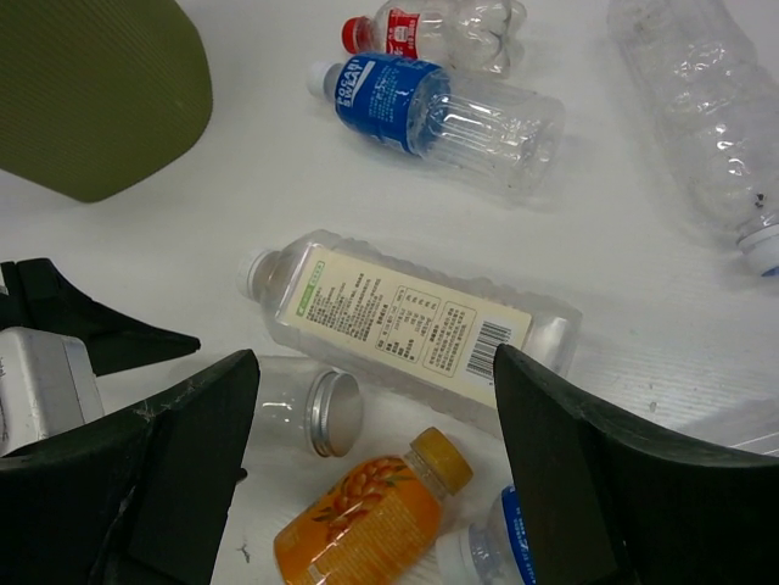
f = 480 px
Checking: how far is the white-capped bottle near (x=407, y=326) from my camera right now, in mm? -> 265mm from the camera.
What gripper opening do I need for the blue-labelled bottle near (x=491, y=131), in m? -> About 0.062m across.
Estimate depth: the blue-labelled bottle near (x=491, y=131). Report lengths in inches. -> I'd say 12.4in.
